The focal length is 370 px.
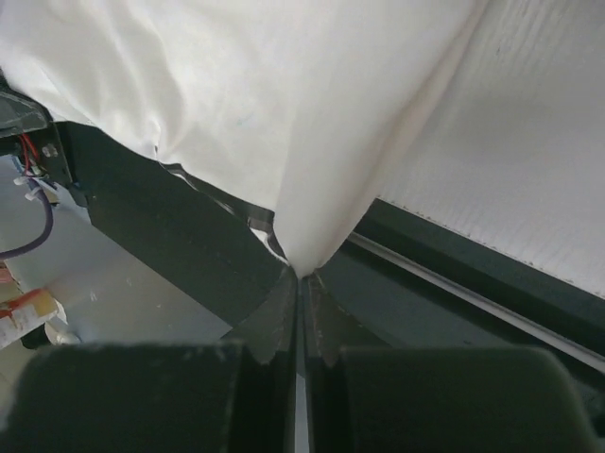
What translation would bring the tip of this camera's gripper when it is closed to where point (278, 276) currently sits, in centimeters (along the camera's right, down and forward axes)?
(-1.5, 1.2, 8.8)

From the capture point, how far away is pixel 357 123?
14.2 cm

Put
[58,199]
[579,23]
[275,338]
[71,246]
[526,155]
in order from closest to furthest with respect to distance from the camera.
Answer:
1. [275,338]
2. [579,23]
3. [526,155]
4. [58,199]
5. [71,246]

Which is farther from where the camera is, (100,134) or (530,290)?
(100,134)

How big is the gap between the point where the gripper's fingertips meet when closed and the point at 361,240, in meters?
0.055

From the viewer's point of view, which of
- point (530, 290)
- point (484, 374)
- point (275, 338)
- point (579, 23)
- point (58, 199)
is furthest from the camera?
point (58, 199)

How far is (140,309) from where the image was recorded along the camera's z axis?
1.347ft

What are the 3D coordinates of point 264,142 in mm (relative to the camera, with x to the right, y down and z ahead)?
(-19, -43, 179)

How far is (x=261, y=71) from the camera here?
165 millimetres

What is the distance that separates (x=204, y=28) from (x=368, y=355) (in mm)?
182

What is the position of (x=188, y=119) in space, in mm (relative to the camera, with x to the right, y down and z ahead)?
(-61, -59, 194)

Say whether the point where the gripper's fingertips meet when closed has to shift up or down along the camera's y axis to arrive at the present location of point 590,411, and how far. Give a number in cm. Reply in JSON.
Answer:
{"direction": "down", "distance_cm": 6.0}

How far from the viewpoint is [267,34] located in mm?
156

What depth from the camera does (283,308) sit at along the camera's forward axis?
0.098 metres

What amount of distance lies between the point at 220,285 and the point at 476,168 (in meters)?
0.203

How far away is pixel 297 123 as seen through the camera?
163 millimetres

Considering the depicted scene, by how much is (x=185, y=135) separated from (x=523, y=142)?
0.158 metres

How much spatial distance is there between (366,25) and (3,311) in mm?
690

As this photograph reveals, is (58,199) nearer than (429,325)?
No

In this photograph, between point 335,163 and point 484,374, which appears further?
point 335,163

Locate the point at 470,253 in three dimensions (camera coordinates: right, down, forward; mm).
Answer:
(73, 10, 160)

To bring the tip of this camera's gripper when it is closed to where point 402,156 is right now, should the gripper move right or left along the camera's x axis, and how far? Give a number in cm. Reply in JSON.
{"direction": "right", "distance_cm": 4.2}

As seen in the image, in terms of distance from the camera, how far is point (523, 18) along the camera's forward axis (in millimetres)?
112

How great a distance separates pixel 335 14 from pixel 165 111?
0.104 meters

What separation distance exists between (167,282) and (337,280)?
0.193 meters

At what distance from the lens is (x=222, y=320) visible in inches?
12.15

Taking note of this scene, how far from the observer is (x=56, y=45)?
0.193 m
